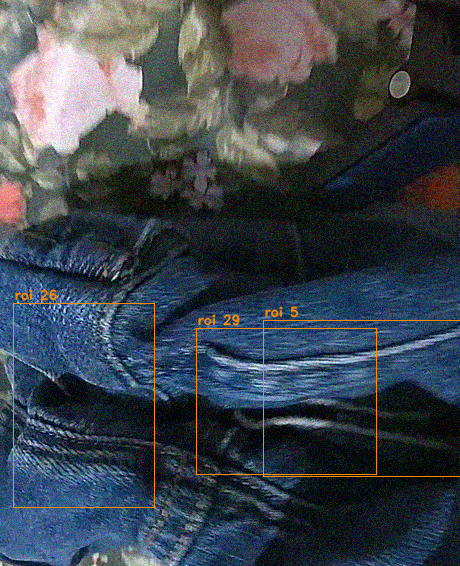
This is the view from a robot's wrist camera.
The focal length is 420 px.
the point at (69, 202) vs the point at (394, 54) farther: the point at (69, 202)
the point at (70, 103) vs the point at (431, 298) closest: the point at (431, 298)
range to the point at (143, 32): 10.5 centimetres
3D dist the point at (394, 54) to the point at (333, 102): 2.7 centimetres
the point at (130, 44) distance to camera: 10.6 centimetres
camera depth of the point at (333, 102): 12.2 centimetres
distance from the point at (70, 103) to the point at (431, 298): 11.1 centimetres
